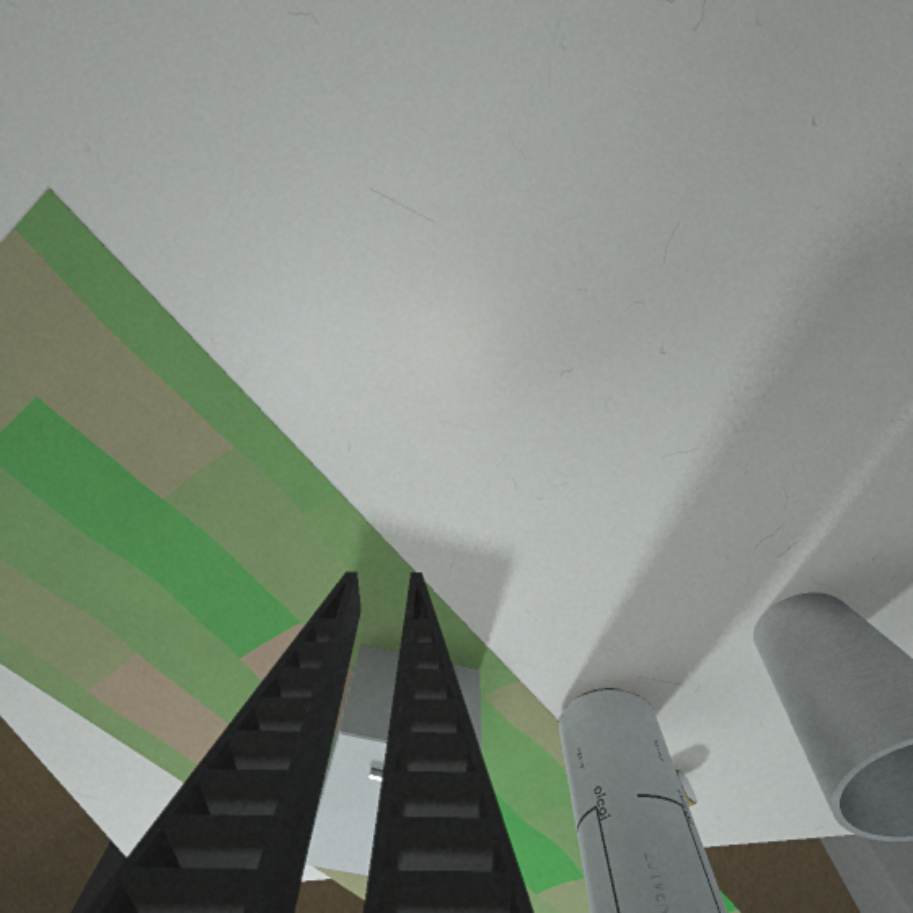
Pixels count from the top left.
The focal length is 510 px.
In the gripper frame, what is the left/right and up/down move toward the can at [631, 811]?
9.3 cm to the right; 14.4 cm down
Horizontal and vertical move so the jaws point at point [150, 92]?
7.9 cm to the left; 12.0 cm up
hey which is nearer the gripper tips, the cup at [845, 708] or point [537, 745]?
The cup at [845, 708]
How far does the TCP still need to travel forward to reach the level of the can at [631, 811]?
2.4 cm
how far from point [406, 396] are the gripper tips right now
9.5 cm
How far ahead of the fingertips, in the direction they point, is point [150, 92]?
9.6 cm
